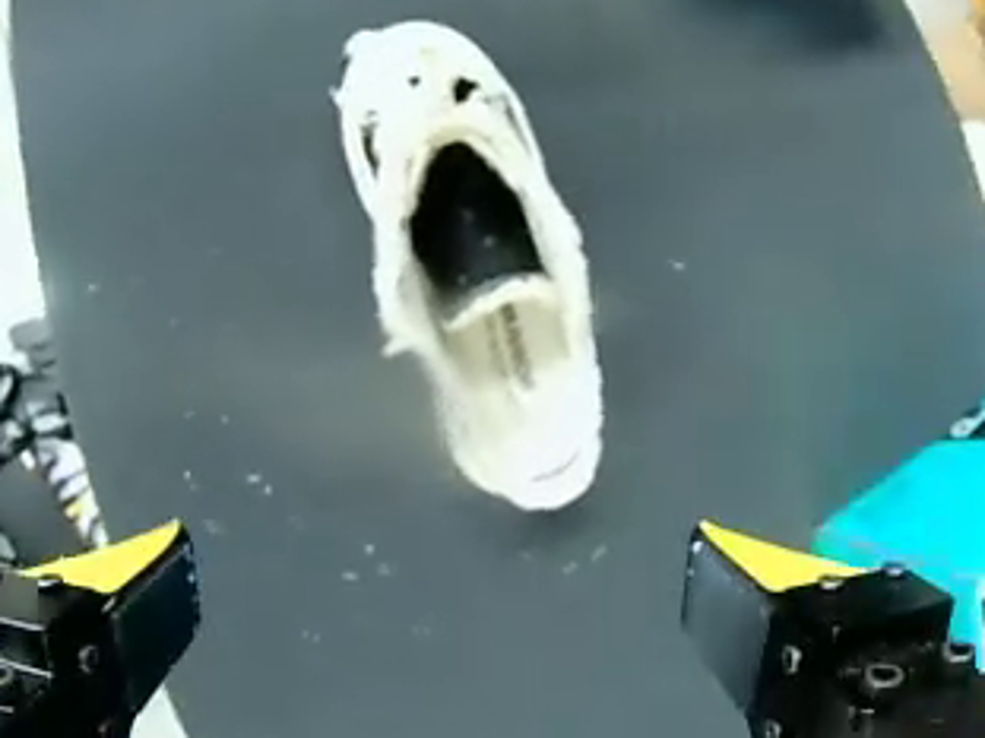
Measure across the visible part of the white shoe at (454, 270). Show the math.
Physical size: about 8.7 cm
Endpoints: (373, 288), (581, 244)
Size in the image = sqrt((581 - 373)^2 + (288 - 244)^2) = 213 px
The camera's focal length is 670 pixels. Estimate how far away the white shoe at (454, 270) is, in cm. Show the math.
Depth = focal length * physical size / size in the image = 670 * 8.7 / 213 = 27.4 cm
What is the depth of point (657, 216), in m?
0.387
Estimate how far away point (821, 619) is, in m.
0.065
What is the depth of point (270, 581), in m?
0.345
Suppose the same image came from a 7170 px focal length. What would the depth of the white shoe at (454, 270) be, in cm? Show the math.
Depth = focal length * physical size / size in the image = 7170 * 8.7 / 213 = 292.9 cm
